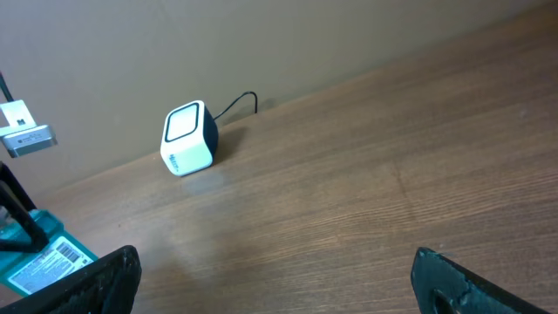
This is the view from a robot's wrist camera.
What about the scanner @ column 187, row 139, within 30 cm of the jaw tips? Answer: No.
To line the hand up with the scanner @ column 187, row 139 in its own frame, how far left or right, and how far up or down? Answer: 15.7 cm left, then 10.7 cm down.
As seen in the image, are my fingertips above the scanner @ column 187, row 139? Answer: No.
